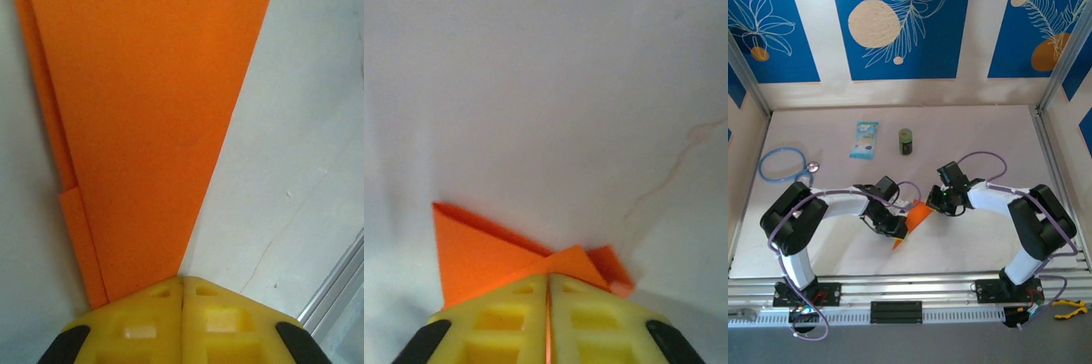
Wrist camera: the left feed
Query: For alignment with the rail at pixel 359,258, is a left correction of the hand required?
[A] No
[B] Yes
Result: A
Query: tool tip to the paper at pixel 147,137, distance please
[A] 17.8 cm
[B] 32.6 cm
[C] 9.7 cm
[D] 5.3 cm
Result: D
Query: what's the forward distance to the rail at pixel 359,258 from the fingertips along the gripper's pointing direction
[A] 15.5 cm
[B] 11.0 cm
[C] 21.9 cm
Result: B
